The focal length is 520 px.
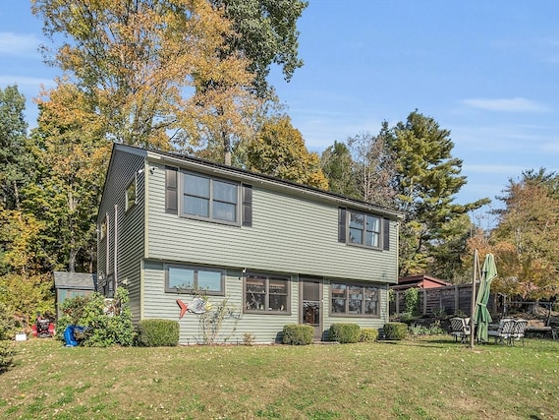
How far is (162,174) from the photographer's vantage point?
50.4 ft

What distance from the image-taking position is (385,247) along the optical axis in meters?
22.0

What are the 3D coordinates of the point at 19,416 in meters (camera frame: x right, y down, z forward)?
(-4.36, 3.46, 8.60)

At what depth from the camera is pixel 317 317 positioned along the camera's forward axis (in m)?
19.2

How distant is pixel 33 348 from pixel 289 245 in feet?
28.5

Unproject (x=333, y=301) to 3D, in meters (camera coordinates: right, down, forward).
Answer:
(2.07, 3.50, 19.85)

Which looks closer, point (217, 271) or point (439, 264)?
point (217, 271)

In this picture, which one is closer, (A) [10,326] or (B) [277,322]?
(A) [10,326]

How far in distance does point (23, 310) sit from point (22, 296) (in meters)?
0.84

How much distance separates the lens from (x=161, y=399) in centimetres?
894

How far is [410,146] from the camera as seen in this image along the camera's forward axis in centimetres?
4142

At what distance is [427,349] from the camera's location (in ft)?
50.1

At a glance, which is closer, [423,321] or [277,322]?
[277,322]

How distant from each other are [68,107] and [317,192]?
13458 millimetres

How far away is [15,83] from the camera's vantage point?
34902 millimetres

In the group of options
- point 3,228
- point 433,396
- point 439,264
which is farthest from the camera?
point 439,264

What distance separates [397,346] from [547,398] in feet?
22.1

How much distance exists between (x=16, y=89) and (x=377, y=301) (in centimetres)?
2816

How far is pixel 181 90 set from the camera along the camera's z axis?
25753 millimetres

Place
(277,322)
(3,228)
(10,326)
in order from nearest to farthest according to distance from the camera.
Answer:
(10,326)
(277,322)
(3,228)

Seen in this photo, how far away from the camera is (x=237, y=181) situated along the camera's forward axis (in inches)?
668

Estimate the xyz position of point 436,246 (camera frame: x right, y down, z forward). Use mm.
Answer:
(12343, 2857, 40861)

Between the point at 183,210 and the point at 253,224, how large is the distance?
2.76 metres
